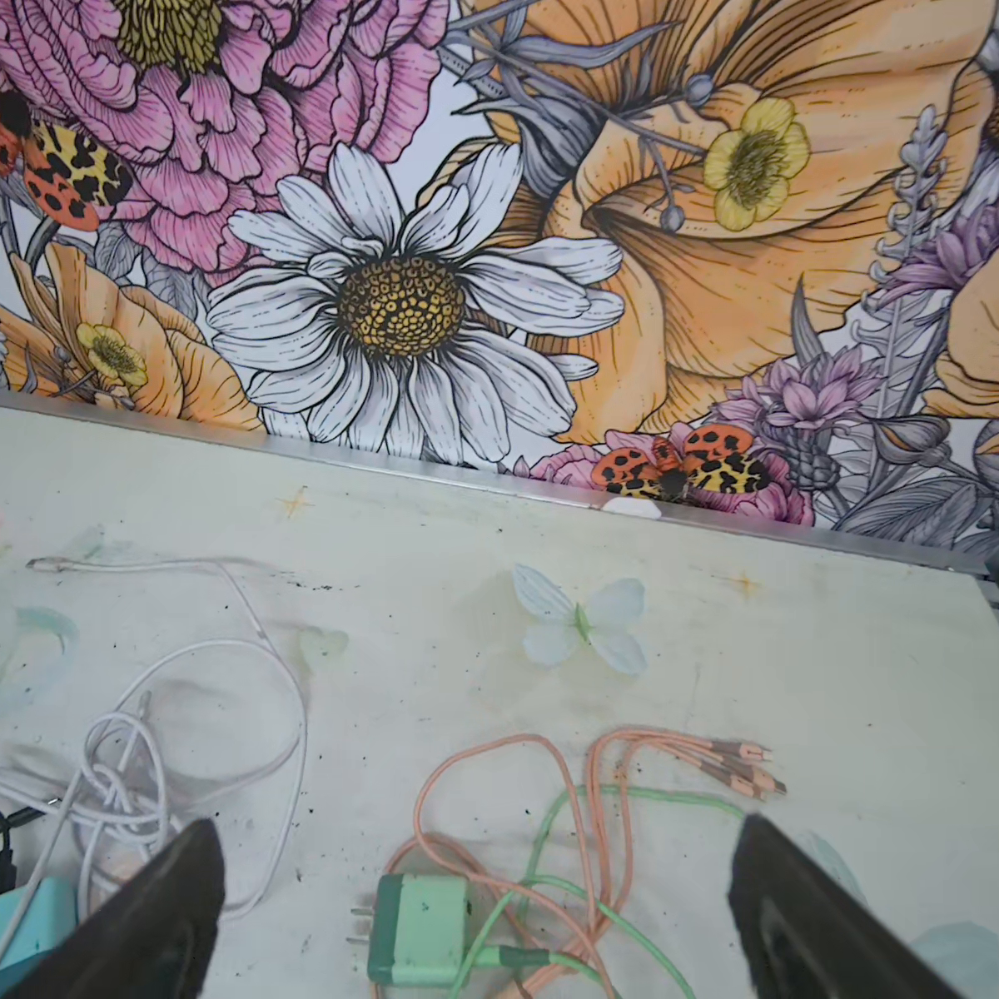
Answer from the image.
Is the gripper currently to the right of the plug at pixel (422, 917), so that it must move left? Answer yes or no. Yes.
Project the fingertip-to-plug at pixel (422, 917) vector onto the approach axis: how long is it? 9.6 centimeters.
